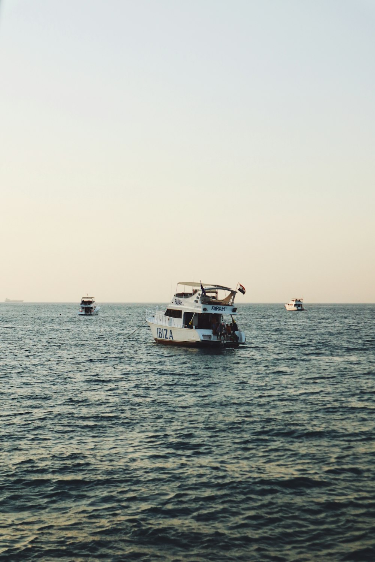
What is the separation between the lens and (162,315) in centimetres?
5025

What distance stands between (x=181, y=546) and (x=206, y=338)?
34.4m

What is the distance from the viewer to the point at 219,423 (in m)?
21.1

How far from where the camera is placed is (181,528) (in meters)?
11.7

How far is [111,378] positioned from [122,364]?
710 cm

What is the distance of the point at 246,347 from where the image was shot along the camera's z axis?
53.8 meters

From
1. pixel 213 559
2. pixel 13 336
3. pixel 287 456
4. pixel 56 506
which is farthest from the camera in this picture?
pixel 13 336

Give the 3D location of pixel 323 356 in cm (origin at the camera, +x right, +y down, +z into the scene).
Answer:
(1312, 735, 4566)

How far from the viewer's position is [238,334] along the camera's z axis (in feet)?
154

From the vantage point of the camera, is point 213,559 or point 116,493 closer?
point 213,559

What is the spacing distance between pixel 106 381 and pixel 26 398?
22.2ft

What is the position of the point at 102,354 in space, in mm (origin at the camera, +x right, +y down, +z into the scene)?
(-8534, 7475, 47594)

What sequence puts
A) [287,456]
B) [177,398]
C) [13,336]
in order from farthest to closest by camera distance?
[13,336]
[177,398]
[287,456]

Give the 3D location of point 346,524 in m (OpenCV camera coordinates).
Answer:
(3.99, 6.11, 11.81)

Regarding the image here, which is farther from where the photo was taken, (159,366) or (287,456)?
(159,366)

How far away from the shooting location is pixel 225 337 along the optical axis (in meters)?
45.9

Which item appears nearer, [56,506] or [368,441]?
[56,506]

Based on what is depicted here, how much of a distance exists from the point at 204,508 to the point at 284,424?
8.95m

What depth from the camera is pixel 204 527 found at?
1170 centimetres

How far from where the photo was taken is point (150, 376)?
34.2 m

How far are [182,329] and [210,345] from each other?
3.20 meters

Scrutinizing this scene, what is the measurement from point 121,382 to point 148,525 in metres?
20.4

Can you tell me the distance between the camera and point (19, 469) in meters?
15.6
